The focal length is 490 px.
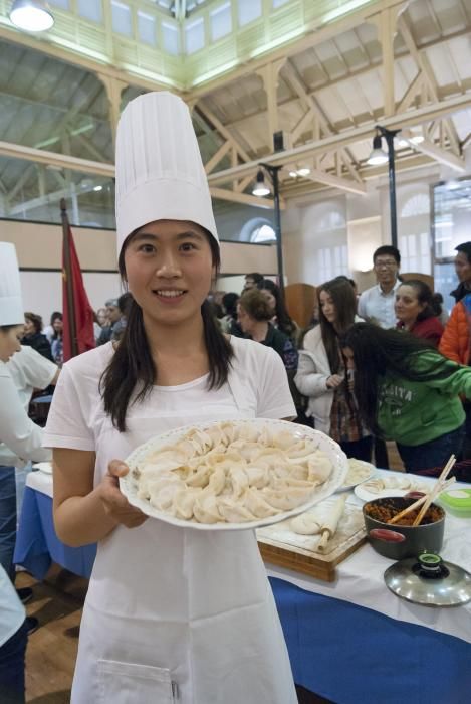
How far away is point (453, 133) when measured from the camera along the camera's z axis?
31.0ft

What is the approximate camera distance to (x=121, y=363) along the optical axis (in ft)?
2.98

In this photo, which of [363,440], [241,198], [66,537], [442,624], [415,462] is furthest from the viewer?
[241,198]

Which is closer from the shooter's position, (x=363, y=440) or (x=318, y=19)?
(x=363, y=440)

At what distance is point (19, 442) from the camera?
74.4 inches

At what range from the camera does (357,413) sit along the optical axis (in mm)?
2557

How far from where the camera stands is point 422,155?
10.1m

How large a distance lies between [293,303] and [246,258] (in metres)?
2.21

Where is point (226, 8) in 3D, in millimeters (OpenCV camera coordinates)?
(-141, -5348, 7625)

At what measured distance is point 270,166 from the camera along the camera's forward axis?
752 centimetres

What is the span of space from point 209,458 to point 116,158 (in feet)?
2.19

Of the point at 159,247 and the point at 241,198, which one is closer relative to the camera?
the point at 159,247

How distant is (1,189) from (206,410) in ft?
25.3

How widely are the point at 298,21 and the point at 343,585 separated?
7.73m

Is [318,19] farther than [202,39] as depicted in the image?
No

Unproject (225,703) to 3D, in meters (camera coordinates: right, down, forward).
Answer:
(-0.02, 0.61, 0.85)

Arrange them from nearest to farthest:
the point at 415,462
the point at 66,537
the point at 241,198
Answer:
the point at 66,537 < the point at 415,462 < the point at 241,198

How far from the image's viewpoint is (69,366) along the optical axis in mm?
889

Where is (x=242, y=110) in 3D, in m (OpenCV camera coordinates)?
(0.14, -4.65, 9.42)

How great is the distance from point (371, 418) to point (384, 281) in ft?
5.69

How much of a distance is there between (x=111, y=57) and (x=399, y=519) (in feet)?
26.7

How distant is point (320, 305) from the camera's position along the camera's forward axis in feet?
9.02

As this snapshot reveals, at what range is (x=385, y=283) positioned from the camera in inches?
143
